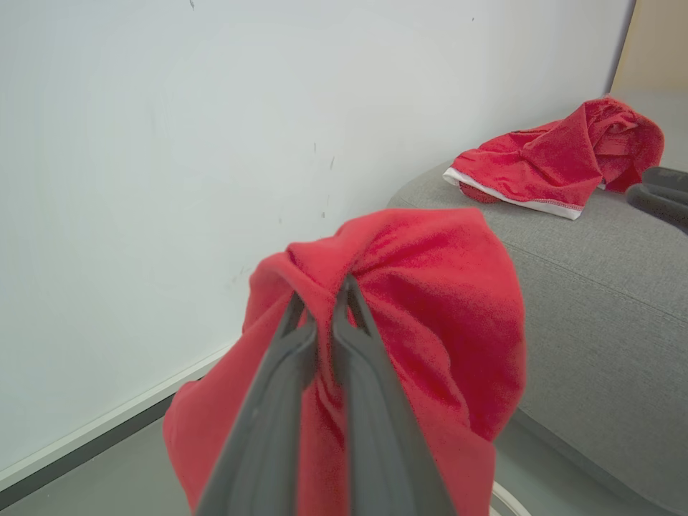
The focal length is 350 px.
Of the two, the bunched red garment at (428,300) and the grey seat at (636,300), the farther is the grey seat.
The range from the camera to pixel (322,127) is 575 mm.
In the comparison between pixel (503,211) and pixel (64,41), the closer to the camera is pixel (64,41).
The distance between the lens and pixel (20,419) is 427 mm.
